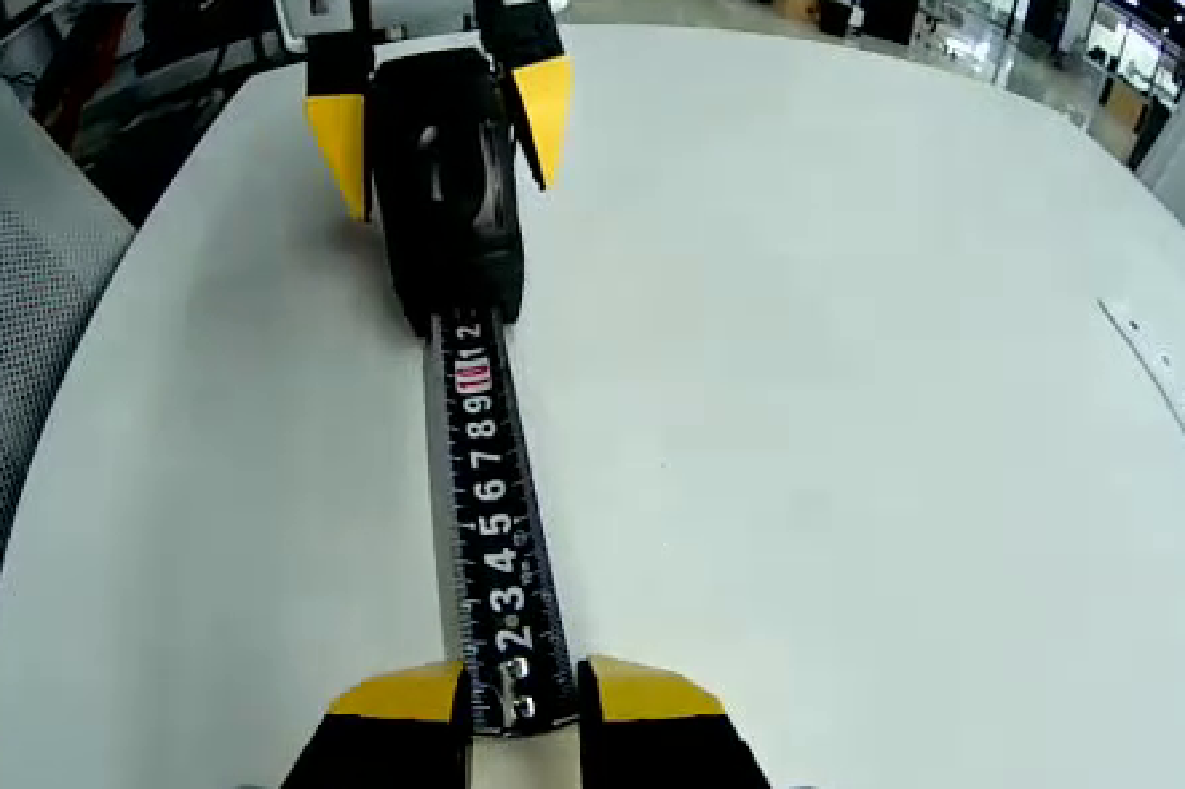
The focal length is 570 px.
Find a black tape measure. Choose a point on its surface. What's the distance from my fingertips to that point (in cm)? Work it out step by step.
Where the fingertips would meet: pixel (526, 658), depth ≈ 12.5 cm
Black tape measure: pixel (517, 656), depth ≈ 11.7 cm
Forward = object depth - fingertip depth = 11.7 - 12.5 = -0.8 cm
Right of the fingertips ≈ -0.2 cm
Down from the fingertips ≈ -0.4 cm
Straight-line distance = sqrt(forward^2 + right^2 + down^2) = sqrt((-0.8)^2 + (-0.2)^2 + (-0.4)^2) = 0.9 cm
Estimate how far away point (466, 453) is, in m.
0.151
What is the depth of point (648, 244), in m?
0.230
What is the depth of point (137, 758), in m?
0.108
